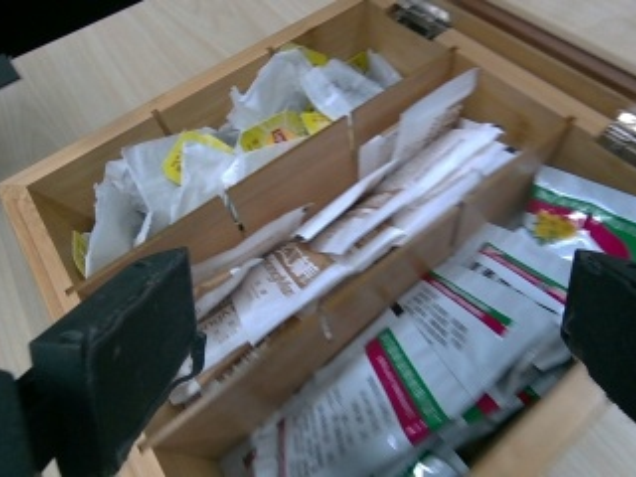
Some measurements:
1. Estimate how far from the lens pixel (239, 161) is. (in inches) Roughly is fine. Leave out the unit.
8
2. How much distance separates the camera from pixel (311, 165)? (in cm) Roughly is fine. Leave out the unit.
21
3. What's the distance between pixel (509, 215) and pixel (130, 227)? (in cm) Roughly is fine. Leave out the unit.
18
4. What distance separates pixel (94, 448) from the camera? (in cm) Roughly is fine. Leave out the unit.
6
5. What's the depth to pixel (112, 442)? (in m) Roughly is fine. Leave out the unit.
0.06
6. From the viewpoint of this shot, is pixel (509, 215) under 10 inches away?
yes
